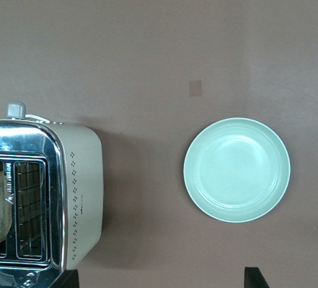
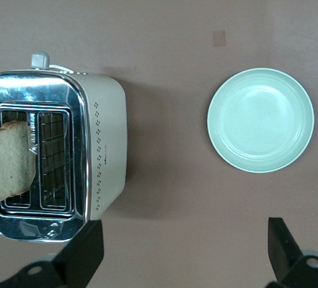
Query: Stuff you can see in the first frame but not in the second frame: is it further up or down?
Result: up
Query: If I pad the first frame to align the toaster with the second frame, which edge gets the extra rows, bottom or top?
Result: bottom
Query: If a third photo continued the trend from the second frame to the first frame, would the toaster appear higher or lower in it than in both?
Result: lower
